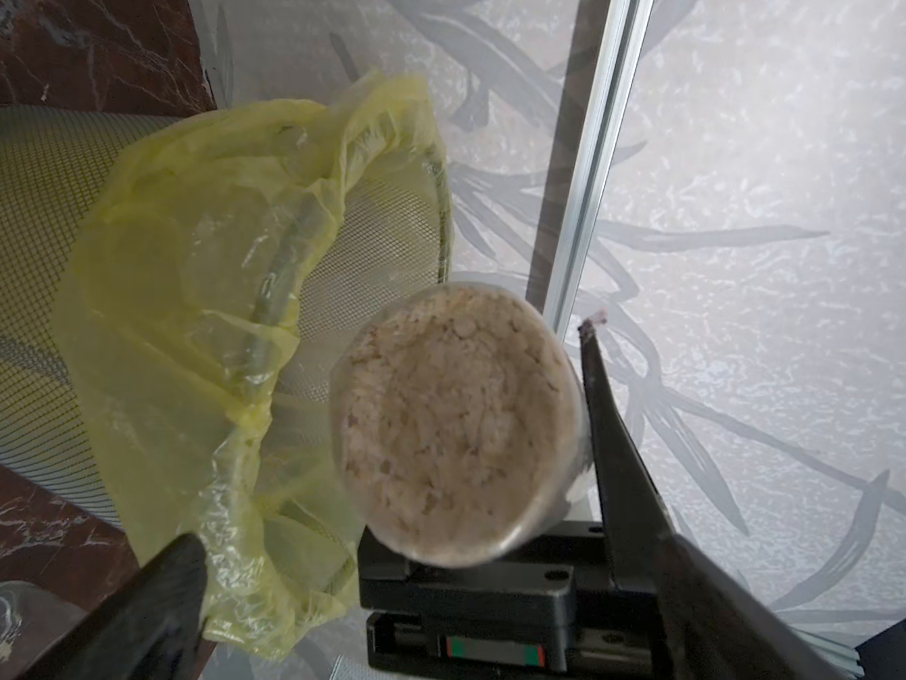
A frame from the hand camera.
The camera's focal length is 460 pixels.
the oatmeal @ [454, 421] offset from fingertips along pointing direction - 2.1 cm
